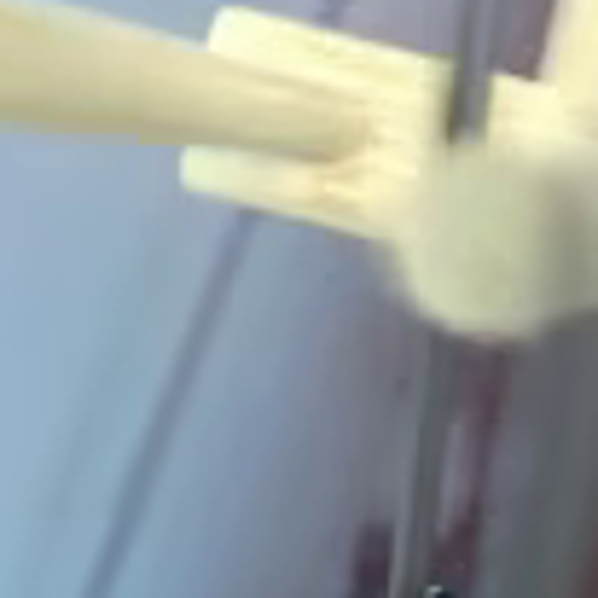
1. How far away does the surface at (x=72, y=322) sit from the point where this was shot? Roughly is fine.
6 inches
2. How far away does the surface at (x=43, y=490) sit from the point where this was shot? Roughly is fine.
6 inches
3. How far away does the surface at (x=159, y=444) sit from the point where this was shot? Roughly is fine.
6 inches
